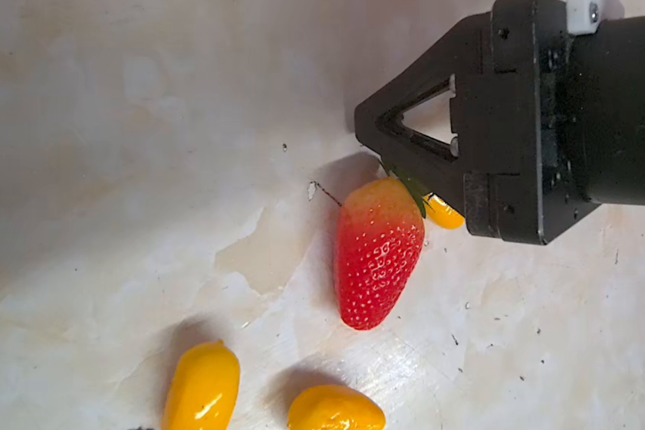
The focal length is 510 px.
**Question:** Where along the depth axis is the red strawberry located at [379, 232], counting from the camera?
[a] 0.404 meters
[b] 0.212 meters
**Answer:** [b] 0.212 meters

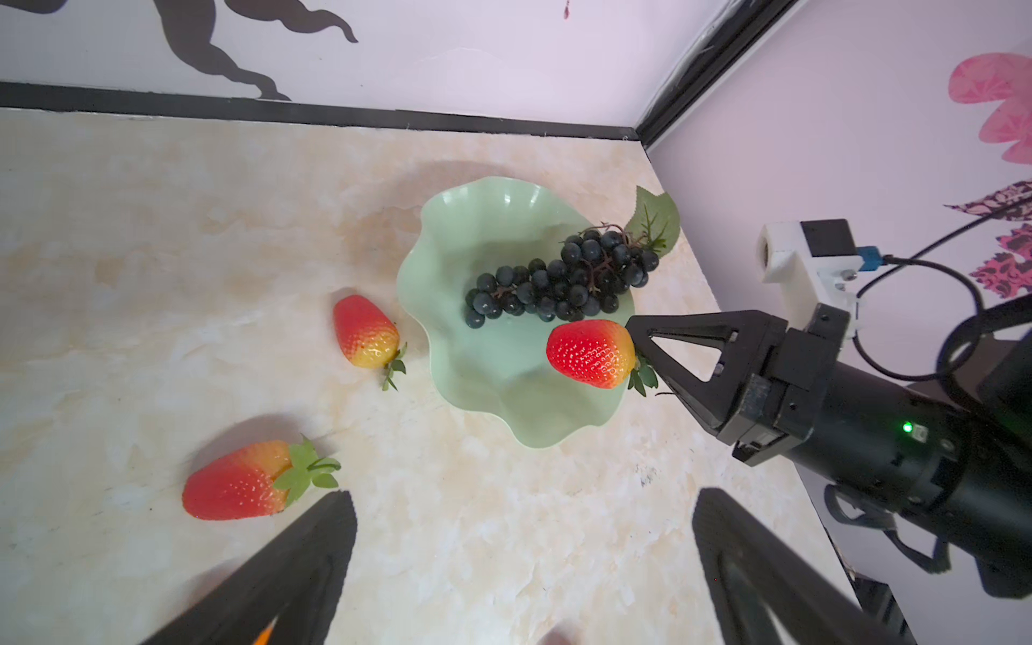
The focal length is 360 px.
**Question:** Where along the depth axis is the red strawberry located at [589, 350], counting from the camera?
[a] 0.223 meters
[b] 0.471 meters
**Answer:** [a] 0.223 meters

